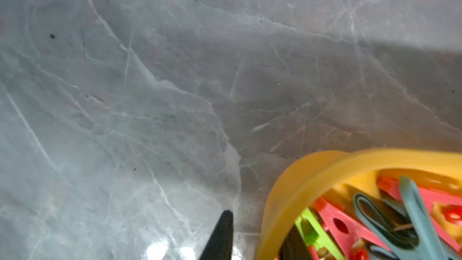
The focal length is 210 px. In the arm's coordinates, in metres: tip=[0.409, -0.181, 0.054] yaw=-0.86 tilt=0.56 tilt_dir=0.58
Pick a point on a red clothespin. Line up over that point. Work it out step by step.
Red clothespin: pixel (346, 230)
Where the gripper would land: (258, 220)
Error right in the picture ≈ 0.048 m
Error up in the picture ≈ -0.012 m
Picture right, in the arm's axes = (cos(yaw), sin(yaw)) = (cos(-0.86), sin(-0.86)) = (0.652, -0.758)
Picture up, in the arm's axes = (-sin(yaw), cos(yaw)) = (0.758, 0.652)
Move = error right · picture right + error up · picture up = 0.048 · (0.652, -0.758) + (-0.012) · (0.758, 0.652) = (0.022, -0.044) m
New position = tip + move = (0.409, -0.181) + (0.022, -0.044) = (0.431, -0.225) m
Length of the move = √(0.022² + (-0.044)²) = 0.049 m
Already lined up (within 0.02 m)? 0.049 ≥ 0.02, so no
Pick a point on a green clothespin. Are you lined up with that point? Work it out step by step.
Green clothespin: pixel (319, 239)
Where the gripper would land: (258, 220)
Error right in the picture ≈ 0.032 m
Error up in the picture ≈ -0.016 m
Picture right, in the arm's axes = (cos(yaw), sin(yaw)) = (cos(-0.86), sin(-0.86)) = (0.652, -0.758)
Picture up, in the arm's axes = (-sin(yaw), cos(yaw)) = (0.758, 0.652)
Move = error right · picture right + error up · picture up = 0.032 · (0.652, -0.758) + (-0.016) · (0.758, 0.652) = (0.009, -0.035) m
New position = tip + move = (0.409, -0.181) + (0.009, -0.035) = (0.418, -0.216) m
Length of the move = √(0.009² + (-0.035)²) = 0.036 m
Lined up (within 0.02 m)? 0.036 ≥ 0.02, so no
